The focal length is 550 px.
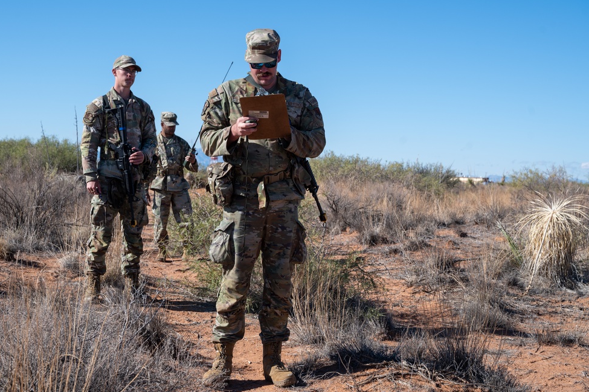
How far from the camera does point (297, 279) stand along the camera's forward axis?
5354 mm

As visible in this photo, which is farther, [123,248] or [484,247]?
[484,247]

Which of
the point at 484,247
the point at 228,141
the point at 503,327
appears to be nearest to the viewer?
the point at 228,141

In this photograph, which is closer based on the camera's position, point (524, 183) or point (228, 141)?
point (228, 141)

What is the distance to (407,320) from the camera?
5771 millimetres

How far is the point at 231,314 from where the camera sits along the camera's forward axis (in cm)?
381

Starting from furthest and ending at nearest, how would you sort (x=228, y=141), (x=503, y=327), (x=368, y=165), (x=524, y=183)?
(x=368, y=165) → (x=524, y=183) → (x=503, y=327) → (x=228, y=141)

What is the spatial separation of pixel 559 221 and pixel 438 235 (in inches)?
136

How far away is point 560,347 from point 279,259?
293 centimetres

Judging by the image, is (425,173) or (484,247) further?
(425,173)

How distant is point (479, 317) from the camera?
4.55 m

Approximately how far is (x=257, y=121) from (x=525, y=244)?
5.28 meters

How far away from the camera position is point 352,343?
171 inches

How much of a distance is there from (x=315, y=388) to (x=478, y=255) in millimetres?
5122

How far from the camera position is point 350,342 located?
4356 millimetres

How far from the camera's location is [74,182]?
1111 centimetres

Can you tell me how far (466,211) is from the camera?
12707 millimetres

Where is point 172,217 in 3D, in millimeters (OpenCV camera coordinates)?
(-2153, 373, 9719)

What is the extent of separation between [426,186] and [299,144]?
12.7m

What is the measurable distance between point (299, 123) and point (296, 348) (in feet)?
6.68

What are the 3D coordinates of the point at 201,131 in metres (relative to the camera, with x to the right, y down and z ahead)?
(-0.65, -0.45, 3.87)

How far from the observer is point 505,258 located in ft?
24.1

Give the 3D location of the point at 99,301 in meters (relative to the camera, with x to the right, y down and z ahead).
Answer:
(-1.96, 1.07, 5.56)
